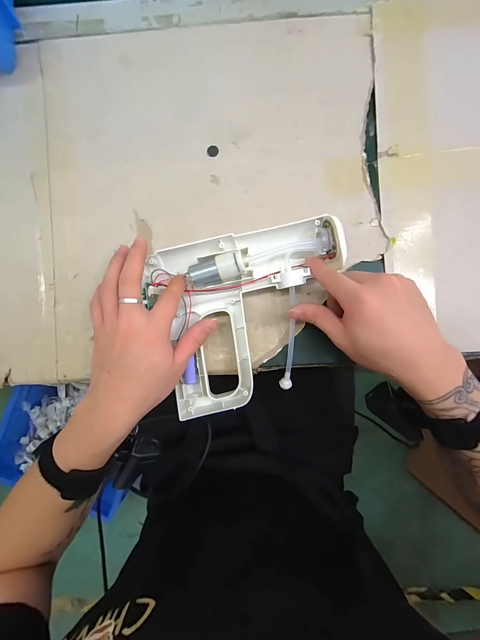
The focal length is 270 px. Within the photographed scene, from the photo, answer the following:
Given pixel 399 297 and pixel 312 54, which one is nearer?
pixel 399 297

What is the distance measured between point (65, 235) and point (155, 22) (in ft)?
0.91

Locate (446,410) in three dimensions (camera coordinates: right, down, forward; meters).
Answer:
(0.173, 0.076, 0.232)

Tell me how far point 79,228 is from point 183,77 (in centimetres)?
21.8

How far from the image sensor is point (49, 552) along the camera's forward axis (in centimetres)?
27.4

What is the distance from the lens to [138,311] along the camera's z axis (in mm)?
248

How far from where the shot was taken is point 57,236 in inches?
12.81

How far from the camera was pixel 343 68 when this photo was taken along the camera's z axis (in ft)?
1.06

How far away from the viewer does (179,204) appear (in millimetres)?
321

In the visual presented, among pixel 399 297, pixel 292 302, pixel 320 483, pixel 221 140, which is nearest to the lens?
pixel 399 297

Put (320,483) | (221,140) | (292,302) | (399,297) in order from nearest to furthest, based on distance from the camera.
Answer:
(399,297)
(292,302)
(221,140)
(320,483)

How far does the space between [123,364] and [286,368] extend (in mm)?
175

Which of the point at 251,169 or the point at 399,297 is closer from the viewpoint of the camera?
the point at 399,297

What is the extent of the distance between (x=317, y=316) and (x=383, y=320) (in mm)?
61

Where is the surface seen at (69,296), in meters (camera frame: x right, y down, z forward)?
(-0.204, -0.028, 0.325)

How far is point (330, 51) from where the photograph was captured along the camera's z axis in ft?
1.06

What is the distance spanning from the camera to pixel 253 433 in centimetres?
40.3

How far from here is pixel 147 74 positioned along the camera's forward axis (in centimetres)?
32.3

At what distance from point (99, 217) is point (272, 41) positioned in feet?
0.95

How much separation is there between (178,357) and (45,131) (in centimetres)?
32.3

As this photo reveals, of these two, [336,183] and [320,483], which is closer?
[336,183]

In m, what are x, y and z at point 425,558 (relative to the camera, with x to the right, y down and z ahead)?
(0.708, 0.910, 1.060)

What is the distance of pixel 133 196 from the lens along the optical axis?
32.4 cm
